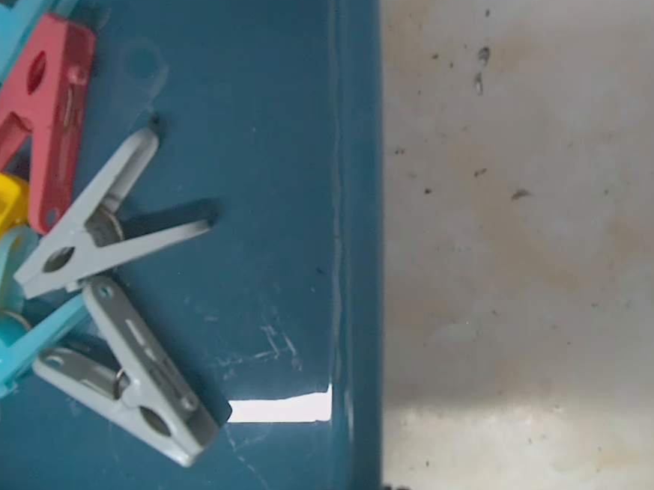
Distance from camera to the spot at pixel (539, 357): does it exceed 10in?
Nope
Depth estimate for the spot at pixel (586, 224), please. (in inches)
It's 5.1in away.
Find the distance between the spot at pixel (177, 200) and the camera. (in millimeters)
Estimated at 150mm.
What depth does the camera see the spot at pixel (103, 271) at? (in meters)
0.158m, roughly.
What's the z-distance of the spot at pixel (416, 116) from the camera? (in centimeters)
Its depth is about 13.4cm.
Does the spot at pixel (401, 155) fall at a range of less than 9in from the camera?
Yep
